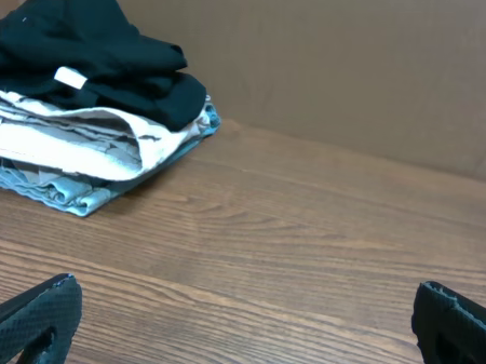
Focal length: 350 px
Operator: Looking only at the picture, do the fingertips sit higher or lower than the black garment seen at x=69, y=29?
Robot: In the picture, the fingertips appear lower than the black garment seen at x=69, y=29.
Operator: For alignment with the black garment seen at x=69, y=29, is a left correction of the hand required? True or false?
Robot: True
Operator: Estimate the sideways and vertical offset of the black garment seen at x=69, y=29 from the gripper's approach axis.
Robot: You'd move 7.6 inches left and 1.7 inches up.
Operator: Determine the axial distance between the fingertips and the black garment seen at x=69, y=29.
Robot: 13.0 inches more.
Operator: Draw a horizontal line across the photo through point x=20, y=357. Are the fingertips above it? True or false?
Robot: True.
